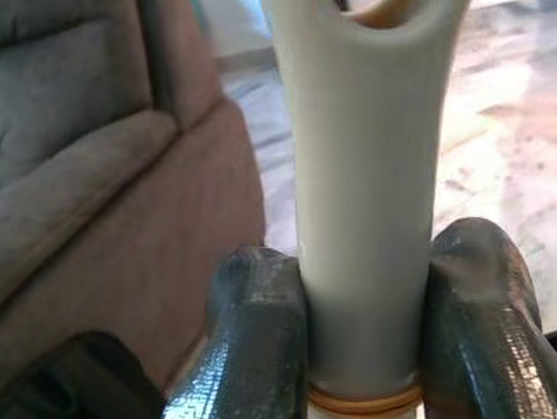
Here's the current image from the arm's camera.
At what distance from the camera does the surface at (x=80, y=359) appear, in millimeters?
Approximately 863 mm

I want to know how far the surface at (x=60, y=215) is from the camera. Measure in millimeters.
Approximately 901 mm

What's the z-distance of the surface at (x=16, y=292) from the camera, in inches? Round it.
Approximately 34 in

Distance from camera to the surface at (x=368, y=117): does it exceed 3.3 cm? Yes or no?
Yes

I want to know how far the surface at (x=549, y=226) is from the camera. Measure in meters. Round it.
Approximately 1.27 m

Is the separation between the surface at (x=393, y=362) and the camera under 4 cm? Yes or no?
No

